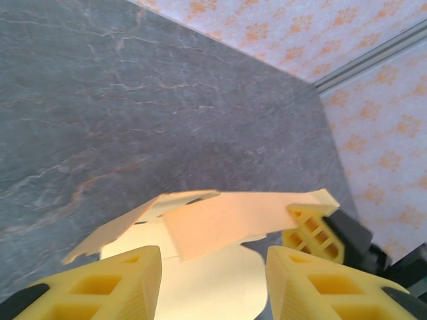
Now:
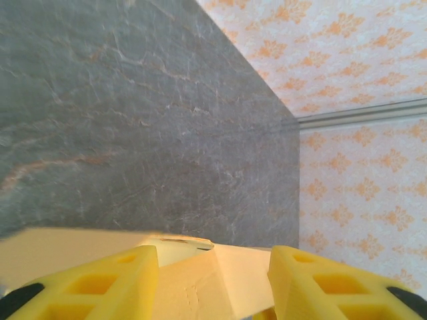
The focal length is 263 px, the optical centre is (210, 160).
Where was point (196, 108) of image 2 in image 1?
[200, 106]
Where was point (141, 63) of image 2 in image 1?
[142, 86]
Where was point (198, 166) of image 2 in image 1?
[217, 152]
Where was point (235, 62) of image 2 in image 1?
[226, 56]
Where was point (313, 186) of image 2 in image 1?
[351, 141]
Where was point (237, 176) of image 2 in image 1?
[259, 152]
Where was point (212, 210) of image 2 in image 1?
[243, 186]
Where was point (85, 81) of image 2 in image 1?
[105, 114]
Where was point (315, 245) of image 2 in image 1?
[371, 197]
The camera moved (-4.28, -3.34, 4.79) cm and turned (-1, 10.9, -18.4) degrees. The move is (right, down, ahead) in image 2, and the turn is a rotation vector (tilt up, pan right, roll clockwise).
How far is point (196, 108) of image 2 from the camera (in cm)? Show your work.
Same point in image 1: (200, 106)
Lens distortion: small
Corrected for the turn = (200, 106) rotated by (1, -10.9, 18.4) degrees = (169, 92)
Parallax in x = 169 − 196 = -27 px
Pixels from centre = 169 − 210 = -41 px
Depth = (focal length × move right − pixels from centre × move ahead) ÷ parallax = (263 × (-4.28) − (-41) × 4.79) ÷ (-27) = (-1125.64 − (-196.39)) ÷ (-27) = -929.25 ÷ (-27) = 34.4 cm
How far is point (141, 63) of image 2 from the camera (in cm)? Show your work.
Same point in image 1: (142, 86)
Lens distortion: small
Corrected for the turn = (142, 86) rotated by (1, -10.9, 18.4) degrees = (116, 49)
Parallax in x = 116 − 141 = -25 px
Pixels from centre = 116 − 210 = -94 px
Depth = (focal length × move right − pixels from centre × move ahead) ÷ parallax = (263 × (-4.28) − (-94) × 4.79) ÷ (-25) = (-1125.64 − (-450.26)) ÷ (-25) = -675.38 ÷ (-25) = 27.0 cm
